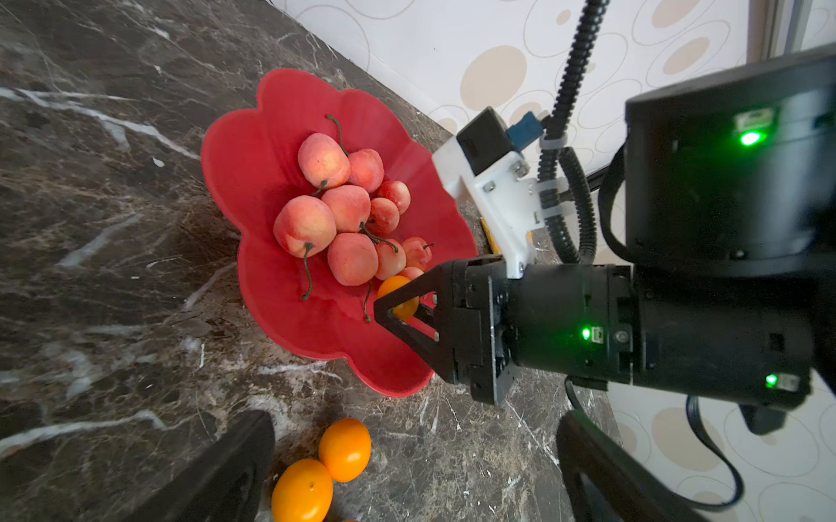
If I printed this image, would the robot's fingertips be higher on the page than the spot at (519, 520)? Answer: yes
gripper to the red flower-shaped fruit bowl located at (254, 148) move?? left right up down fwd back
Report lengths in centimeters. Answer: left: 10.7 centimeters, up: 6.2 centimeters, forward: 14.5 centimeters
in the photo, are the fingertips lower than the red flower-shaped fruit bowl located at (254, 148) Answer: yes
